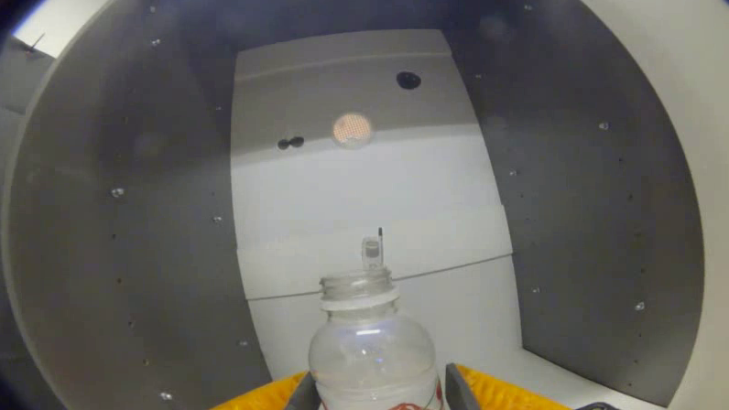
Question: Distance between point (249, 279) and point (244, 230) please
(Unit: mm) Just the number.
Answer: 33

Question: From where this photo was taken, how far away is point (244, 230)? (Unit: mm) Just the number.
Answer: 162

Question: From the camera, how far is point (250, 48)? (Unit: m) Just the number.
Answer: 0.188

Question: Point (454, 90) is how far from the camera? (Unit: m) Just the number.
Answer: 0.185

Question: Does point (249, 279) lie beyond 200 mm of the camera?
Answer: no

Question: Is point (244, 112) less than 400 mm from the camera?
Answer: yes

